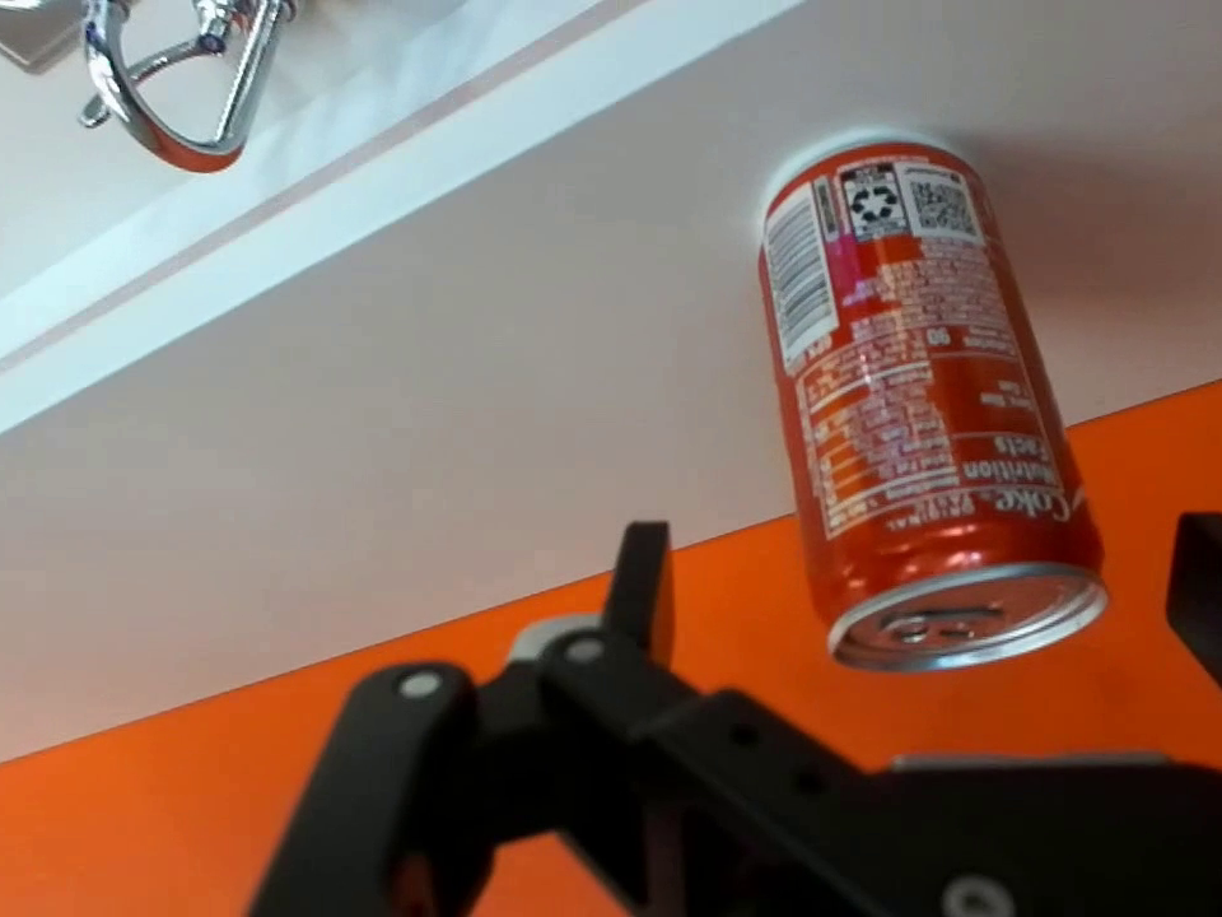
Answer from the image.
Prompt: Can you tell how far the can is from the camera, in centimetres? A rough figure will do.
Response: 17

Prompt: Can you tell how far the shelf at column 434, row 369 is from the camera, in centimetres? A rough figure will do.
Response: 26

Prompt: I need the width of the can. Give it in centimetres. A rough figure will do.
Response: 5

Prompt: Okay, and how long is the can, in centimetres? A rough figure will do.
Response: 11

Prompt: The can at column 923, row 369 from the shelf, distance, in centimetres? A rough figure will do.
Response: 15

